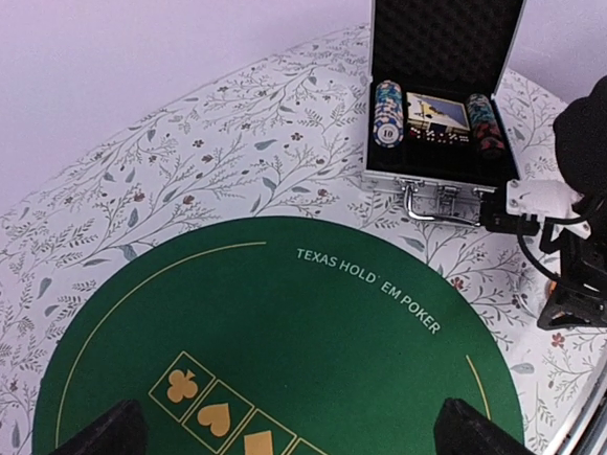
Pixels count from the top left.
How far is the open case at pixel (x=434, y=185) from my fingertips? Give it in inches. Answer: 13.8
